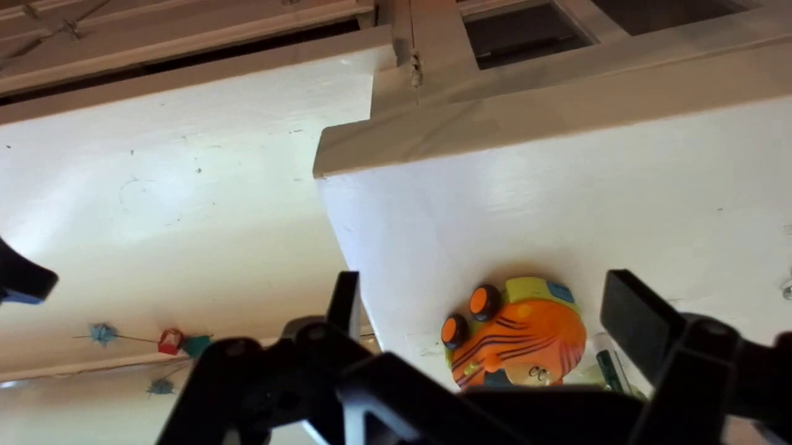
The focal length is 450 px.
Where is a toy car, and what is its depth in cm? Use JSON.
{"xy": [518, 348], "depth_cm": 32.6}
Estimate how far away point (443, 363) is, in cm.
44.1
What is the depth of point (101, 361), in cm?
80.9
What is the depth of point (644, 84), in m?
0.29
